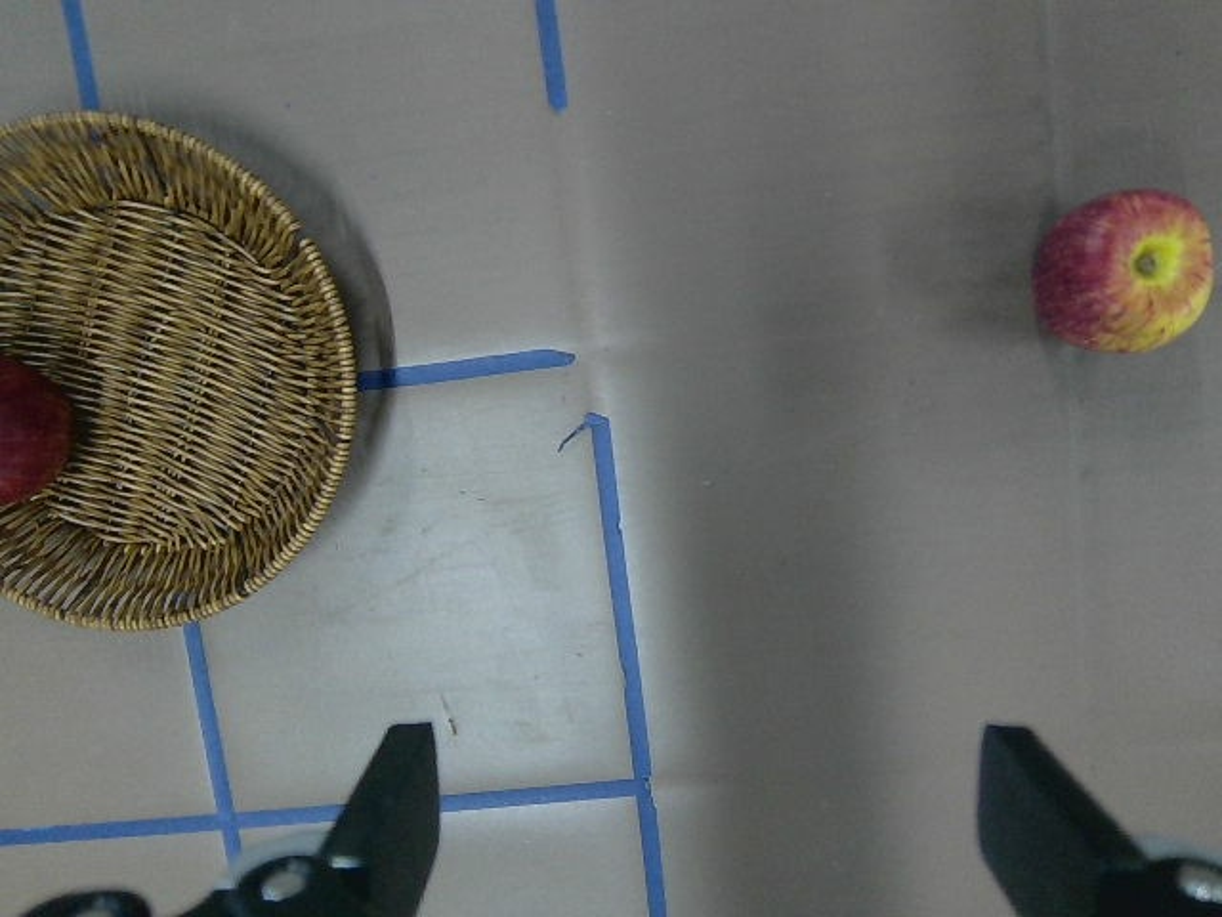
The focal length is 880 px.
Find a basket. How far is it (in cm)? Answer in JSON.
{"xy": [167, 291], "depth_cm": 44.8}
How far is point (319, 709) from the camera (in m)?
0.48
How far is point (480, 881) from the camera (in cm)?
48.9
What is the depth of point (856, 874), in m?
0.48
